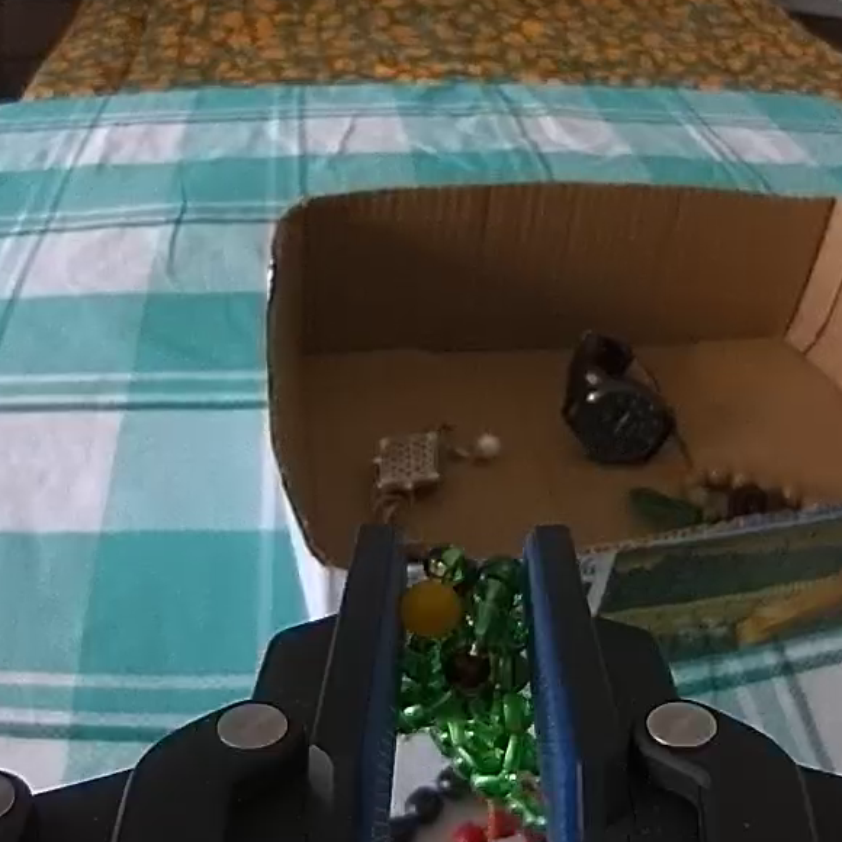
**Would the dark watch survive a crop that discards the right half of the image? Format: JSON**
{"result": "no"}

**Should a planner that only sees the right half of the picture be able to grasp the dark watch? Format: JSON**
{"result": "yes"}

